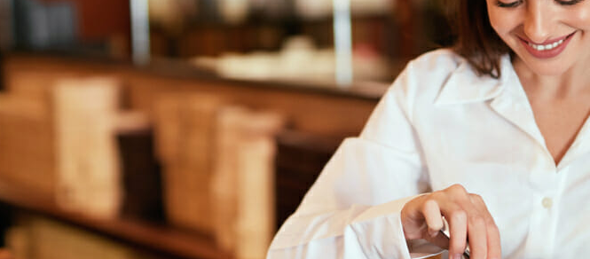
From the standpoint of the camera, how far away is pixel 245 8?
779 cm

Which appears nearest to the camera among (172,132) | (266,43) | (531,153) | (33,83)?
(531,153)

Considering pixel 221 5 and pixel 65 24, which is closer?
pixel 65 24

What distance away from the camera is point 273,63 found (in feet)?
15.5

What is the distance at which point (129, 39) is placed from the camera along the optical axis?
7321mm

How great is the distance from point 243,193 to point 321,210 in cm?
178

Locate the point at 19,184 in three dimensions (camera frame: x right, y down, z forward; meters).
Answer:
(-1.11, 0.22, 4.66)

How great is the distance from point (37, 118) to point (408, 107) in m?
2.98

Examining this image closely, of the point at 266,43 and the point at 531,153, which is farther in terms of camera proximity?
the point at 266,43

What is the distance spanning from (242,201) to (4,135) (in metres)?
1.72

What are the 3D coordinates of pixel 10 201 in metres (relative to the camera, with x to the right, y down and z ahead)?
(-1.12, 0.28, 4.55)

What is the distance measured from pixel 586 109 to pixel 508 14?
245 millimetres

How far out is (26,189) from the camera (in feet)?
15.1

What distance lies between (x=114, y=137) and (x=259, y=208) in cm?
101

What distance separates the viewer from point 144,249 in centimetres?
387

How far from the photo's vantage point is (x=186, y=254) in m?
3.63

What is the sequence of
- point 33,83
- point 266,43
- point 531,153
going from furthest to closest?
point 266,43
point 33,83
point 531,153

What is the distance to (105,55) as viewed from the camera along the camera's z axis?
491cm

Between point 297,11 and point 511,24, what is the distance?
633 cm

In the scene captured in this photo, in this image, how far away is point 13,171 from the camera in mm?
4707

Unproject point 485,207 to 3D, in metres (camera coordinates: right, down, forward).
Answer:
(0.22, 0.09, 1.33)

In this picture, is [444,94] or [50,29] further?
[50,29]

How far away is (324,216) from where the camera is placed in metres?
1.53
